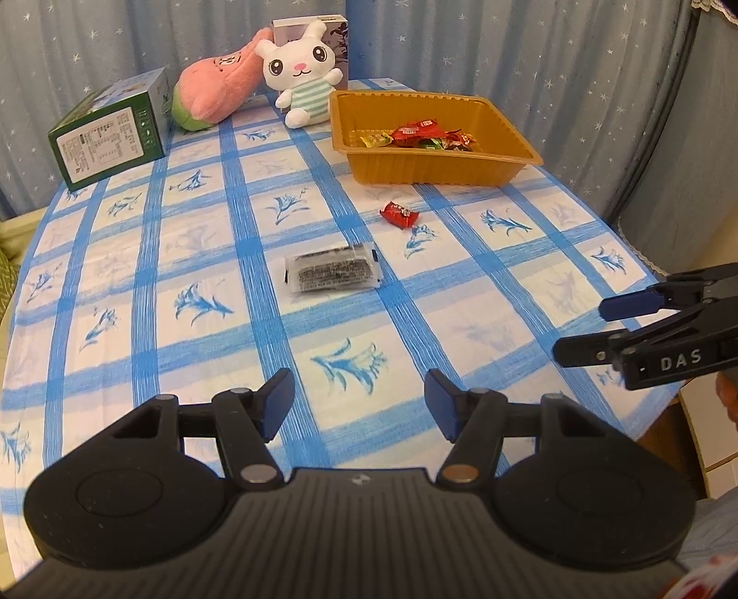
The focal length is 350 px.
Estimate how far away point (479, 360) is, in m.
0.28
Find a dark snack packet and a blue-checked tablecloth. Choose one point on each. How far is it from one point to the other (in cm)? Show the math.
Dark snack packet: pixel (332, 272), depth ≈ 30.8 cm
Blue-checked tablecloth: pixel (193, 257), depth ≈ 34.4 cm
Difference in the image plane ≈ 15.8 cm
Depth difference = 34.4 − 30.8 = 3.6 cm
Distance = √(difference in the image plane² + depth difference²) = √(15.8² + 3.6²) = 16.2 cm
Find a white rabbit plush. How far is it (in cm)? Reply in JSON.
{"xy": [302, 78], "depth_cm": 48.2}
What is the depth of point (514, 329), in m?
0.29
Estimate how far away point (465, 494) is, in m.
0.05
